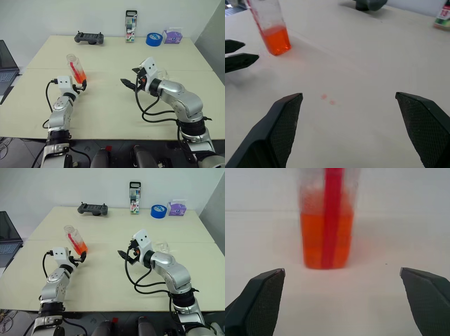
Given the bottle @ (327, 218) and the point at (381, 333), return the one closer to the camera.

The point at (381, 333).

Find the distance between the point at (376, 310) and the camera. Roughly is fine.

12 centimeters.

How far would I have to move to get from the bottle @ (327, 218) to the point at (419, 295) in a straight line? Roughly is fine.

8 centimeters.

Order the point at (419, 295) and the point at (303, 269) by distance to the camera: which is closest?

The point at (419, 295).

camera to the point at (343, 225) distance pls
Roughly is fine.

14 centimeters.

